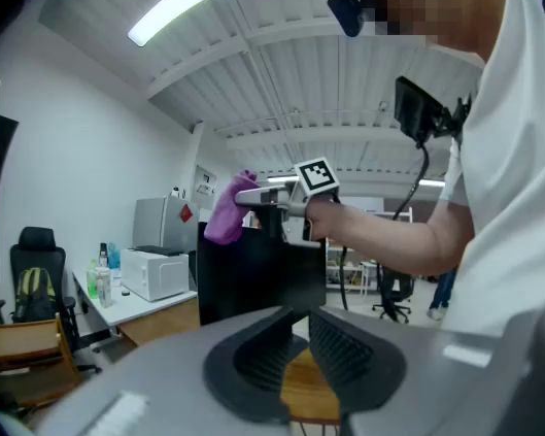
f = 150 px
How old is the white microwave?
Can't tell from a photo.

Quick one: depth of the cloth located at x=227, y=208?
approximately 0.9 ft

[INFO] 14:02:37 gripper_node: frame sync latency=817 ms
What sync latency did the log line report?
817 ms

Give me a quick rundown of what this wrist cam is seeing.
A person in a white shirt is working a hand-held gripper with a fiducial marker on it, and it's holding something soft and purple. Behind are a big black screen, a table with a white microwave and some bottles, and office chairs. Two dark gripper fingers fill the bottom of the frame.

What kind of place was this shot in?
An indoor lab or office-type room with white walls and a ribbed white ceiling.

